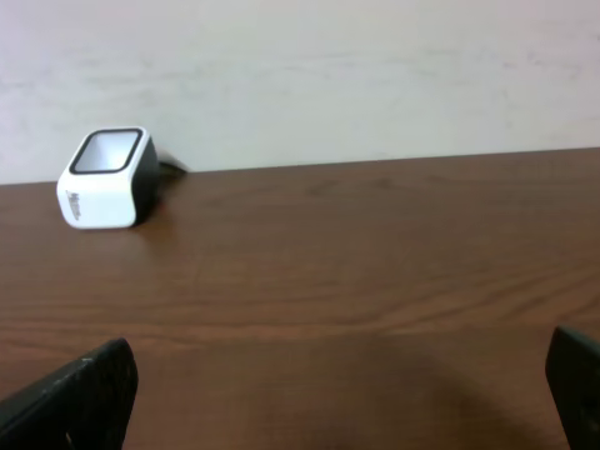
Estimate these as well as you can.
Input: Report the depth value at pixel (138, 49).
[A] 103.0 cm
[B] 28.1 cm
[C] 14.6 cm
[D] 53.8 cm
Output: D
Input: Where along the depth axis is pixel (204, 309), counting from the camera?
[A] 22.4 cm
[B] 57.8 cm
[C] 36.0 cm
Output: C
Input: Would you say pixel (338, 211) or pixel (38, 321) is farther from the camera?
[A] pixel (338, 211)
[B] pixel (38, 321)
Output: A
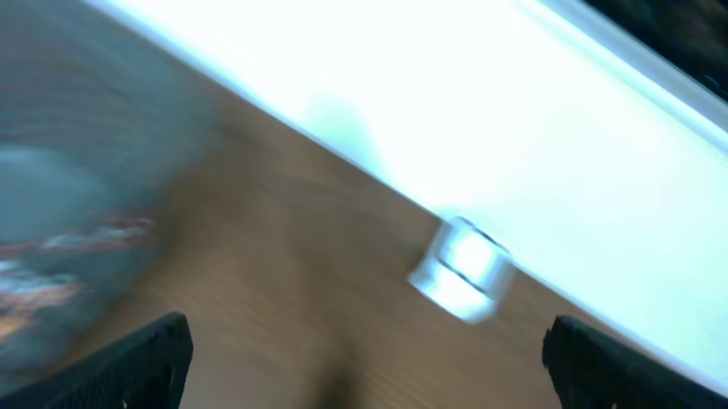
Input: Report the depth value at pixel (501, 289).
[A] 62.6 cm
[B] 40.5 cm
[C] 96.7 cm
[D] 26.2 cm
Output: A
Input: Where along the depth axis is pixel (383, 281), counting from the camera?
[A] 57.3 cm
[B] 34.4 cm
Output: A
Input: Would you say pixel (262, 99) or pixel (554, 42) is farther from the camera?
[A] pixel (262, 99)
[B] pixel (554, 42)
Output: A
